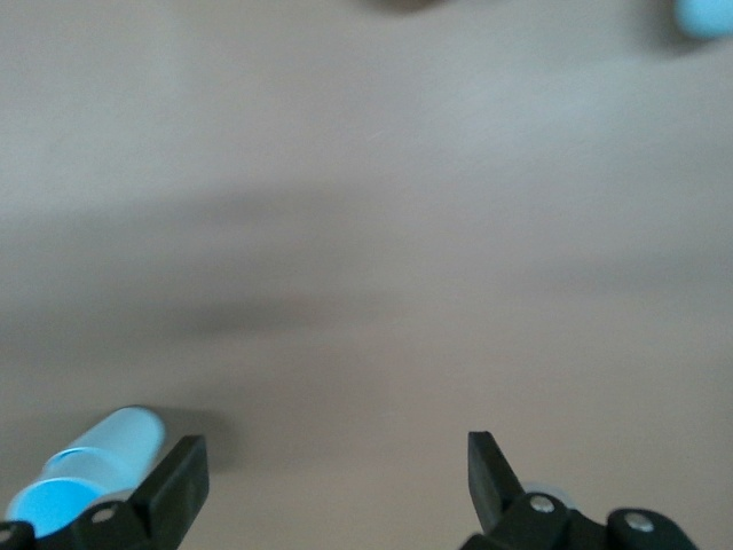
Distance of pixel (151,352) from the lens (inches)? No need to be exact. 18in from the camera.
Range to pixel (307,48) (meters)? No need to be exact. The depth is 0.37m.
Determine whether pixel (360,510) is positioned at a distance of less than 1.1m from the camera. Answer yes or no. Yes.
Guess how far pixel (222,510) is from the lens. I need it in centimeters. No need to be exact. Estimated at 50cm.
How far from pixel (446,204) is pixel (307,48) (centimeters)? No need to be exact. I'd say 18cm.
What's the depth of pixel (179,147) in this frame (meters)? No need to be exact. Roughly 0.39m from the viewpoint.
